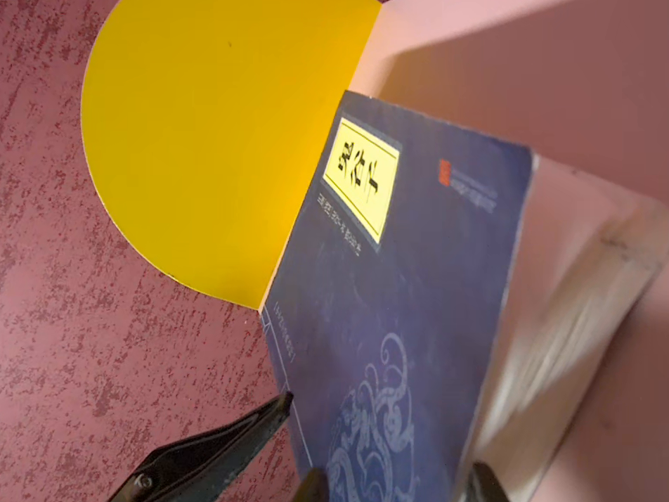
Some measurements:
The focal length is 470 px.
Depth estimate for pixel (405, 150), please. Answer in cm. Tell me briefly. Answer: The photo places pixel (405, 150) at a depth of 14.4 centimetres.
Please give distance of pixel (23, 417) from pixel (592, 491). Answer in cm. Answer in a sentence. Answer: A straight line from pixel (23, 417) to pixel (592, 491) would be 63.9 centimetres long.
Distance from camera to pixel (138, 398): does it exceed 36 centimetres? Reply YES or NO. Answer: YES.
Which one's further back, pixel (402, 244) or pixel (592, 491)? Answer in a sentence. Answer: Ranking pixel (402, 244) and pixel (592, 491) by depth, the farther comes out as pixel (402, 244).
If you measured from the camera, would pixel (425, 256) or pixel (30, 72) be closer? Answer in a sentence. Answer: Between pixel (425, 256) and pixel (30, 72), the one closer to the camera is pixel (425, 256).
